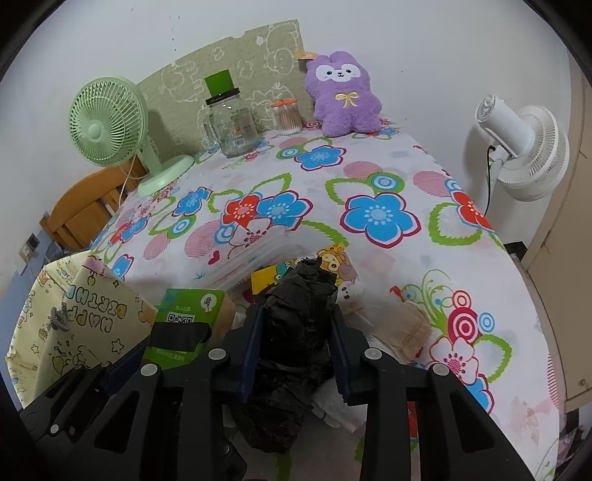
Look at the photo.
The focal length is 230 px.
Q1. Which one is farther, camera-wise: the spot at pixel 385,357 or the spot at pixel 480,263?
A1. The spot at pixel 480,263.

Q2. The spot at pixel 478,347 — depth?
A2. 11.0 cm.

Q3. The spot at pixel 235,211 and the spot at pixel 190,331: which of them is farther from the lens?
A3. The spot at pixel 235,211.

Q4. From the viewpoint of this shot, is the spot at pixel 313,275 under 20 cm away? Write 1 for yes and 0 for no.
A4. 1

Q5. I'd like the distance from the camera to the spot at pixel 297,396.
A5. 10.0 cm.

